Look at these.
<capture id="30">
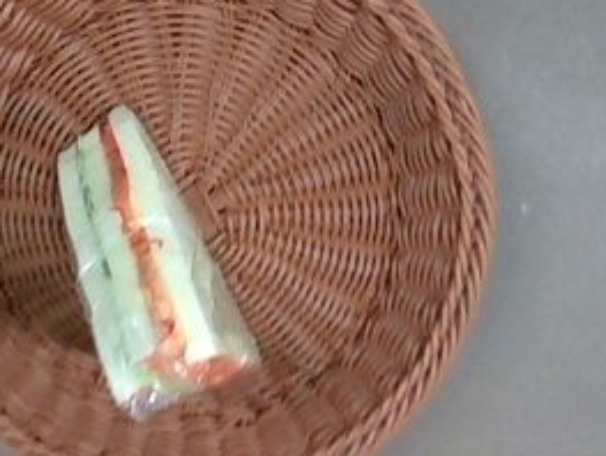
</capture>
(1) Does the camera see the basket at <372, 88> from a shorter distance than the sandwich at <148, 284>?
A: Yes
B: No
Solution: B
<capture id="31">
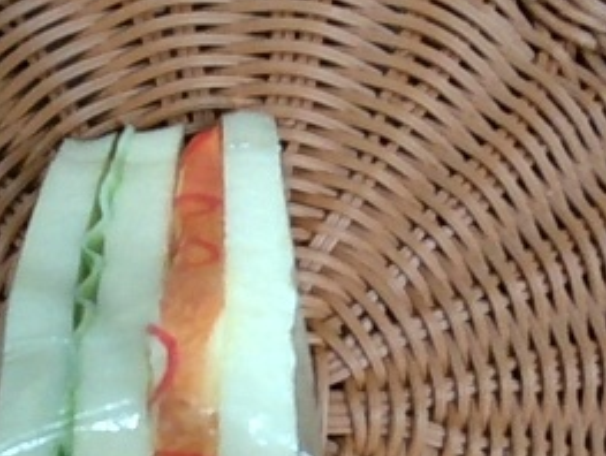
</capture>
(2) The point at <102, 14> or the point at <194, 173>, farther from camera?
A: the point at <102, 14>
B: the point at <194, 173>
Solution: A
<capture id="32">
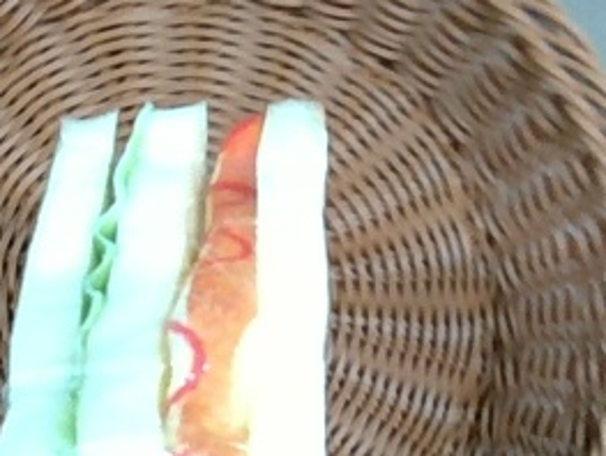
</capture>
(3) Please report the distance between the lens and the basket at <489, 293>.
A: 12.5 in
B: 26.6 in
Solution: A
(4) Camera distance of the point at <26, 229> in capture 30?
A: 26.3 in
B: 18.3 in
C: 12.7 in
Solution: B
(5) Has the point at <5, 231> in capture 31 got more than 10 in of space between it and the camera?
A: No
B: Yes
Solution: A
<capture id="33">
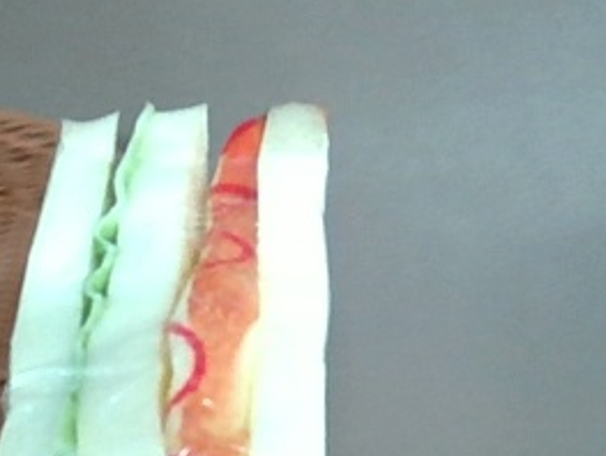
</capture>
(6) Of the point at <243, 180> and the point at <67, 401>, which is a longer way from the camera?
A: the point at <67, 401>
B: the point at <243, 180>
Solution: B
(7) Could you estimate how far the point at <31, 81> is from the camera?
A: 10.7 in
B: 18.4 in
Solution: B
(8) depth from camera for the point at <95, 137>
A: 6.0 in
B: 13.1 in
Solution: A
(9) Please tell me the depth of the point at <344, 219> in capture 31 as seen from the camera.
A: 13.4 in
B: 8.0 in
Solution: B
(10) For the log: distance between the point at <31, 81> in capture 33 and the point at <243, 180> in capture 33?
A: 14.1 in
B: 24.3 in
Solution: A
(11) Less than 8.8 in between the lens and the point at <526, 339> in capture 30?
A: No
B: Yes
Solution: A
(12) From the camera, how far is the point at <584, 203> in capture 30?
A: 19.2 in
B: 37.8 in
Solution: A
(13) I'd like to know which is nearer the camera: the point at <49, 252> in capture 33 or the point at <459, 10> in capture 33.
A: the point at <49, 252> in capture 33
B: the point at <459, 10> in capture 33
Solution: A
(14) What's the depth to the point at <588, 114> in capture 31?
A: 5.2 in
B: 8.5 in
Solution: B
